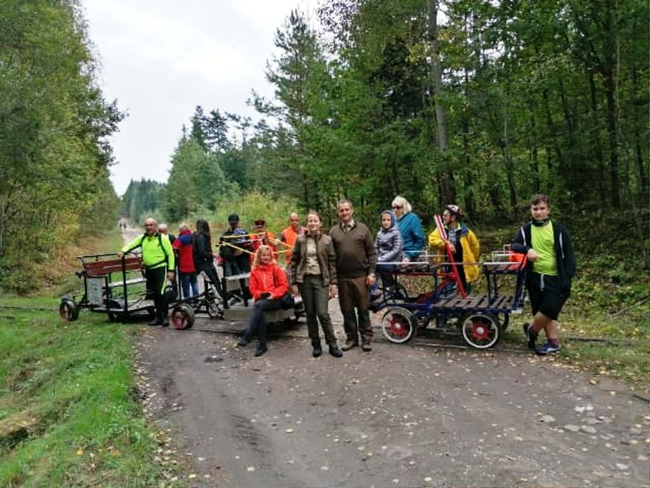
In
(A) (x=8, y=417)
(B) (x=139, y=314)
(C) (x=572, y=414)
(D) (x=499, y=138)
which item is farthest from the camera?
(D) (x=499, y=138)

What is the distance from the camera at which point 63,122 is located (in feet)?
62.7

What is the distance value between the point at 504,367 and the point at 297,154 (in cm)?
1720

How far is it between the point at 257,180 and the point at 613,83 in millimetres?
21715

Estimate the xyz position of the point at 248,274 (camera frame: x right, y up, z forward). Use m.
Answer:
(-1.42, -0.57, 9.66)

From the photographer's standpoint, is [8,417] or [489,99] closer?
[8,417]

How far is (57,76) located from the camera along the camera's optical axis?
18.7 meters

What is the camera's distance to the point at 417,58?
542 inches

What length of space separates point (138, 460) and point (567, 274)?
527 centimetres

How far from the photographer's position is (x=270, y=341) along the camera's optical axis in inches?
333

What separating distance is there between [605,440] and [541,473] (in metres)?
1.02

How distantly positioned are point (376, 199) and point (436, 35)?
18.0ft

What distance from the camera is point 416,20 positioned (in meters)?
14.9

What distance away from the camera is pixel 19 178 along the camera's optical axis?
52.3 feet

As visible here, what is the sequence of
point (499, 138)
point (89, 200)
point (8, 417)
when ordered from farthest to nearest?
1. point (89, 200)
2. point (499, 138)
3. point (8, 417)

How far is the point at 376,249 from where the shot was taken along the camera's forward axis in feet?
25.4

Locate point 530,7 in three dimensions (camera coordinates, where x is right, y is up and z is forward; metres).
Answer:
(4.03, 4.62, 10.23)

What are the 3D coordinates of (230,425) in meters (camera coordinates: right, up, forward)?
(-0.97, -1.86, 5.36)

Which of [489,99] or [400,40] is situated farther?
[400,40]

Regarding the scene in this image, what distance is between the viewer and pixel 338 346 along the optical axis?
755 centimetres

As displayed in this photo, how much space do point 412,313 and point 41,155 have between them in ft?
44.5

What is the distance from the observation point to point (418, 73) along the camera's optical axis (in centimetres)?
1792

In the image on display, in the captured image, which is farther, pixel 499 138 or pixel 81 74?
pixel 81 74
